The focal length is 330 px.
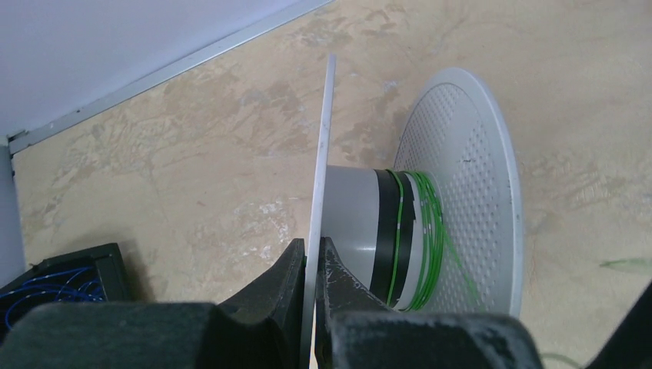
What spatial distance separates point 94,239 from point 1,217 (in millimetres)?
190

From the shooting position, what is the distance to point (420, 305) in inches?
6.59

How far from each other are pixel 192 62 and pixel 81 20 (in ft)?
0.421

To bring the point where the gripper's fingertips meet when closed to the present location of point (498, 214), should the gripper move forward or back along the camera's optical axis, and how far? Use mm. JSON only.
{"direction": "back", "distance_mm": 32}

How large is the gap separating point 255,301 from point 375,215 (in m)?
0.093

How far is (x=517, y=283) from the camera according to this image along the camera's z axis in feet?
0.342

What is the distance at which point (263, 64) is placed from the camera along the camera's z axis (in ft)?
1.426

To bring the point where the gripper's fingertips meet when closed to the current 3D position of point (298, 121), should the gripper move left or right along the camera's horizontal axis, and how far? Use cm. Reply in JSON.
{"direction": "left", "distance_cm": 3.2}

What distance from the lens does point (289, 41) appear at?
0.432 m

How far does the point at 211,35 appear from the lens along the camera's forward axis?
466 mm

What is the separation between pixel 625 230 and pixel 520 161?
0.114 meters

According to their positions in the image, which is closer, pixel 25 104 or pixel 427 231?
pixel 427 231

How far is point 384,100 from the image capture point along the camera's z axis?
391 millimetres

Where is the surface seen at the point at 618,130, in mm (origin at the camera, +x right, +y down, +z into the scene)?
(294, -59, 334)

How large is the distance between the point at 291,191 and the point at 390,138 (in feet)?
0.432

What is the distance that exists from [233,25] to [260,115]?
0.148m

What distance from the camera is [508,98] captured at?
1.187 ft

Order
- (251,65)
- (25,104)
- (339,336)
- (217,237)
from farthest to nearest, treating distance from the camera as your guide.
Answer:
(25,104) > (251,65) > (217,237) > (339,336)

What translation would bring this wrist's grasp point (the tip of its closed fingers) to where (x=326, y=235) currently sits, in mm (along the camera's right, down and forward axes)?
(6, -2, 7)

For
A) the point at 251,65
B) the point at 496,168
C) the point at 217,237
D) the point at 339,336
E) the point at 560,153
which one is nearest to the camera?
the point at 339,336

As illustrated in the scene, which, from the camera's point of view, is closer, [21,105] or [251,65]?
[251,65]

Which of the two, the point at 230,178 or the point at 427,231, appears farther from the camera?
the point at 230,178

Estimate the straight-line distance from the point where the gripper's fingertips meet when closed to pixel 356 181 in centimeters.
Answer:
4.2

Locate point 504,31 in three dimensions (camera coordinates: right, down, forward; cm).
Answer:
(19.9, -17.8, 37.5)

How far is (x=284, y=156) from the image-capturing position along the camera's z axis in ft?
1.335

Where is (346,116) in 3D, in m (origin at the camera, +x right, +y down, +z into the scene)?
(0.019, -0.086, 0.398)

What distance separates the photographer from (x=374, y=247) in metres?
0.157
